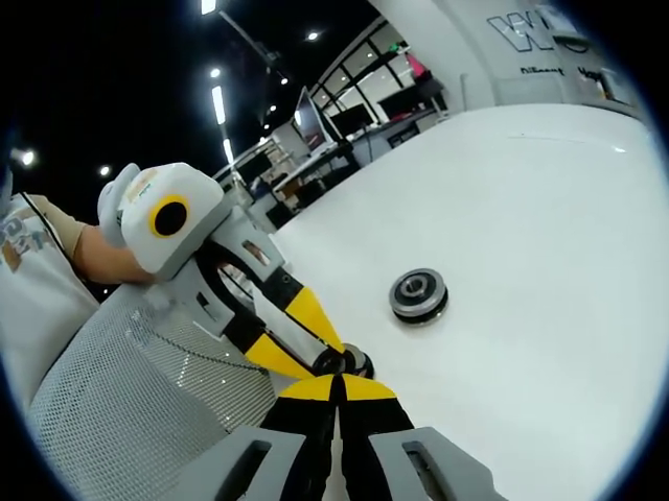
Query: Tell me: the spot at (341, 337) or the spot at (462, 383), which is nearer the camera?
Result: the spot at (462, 383)
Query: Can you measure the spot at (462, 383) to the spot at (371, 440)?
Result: 7.6 cm
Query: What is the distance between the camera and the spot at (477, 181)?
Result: 24.2 cm
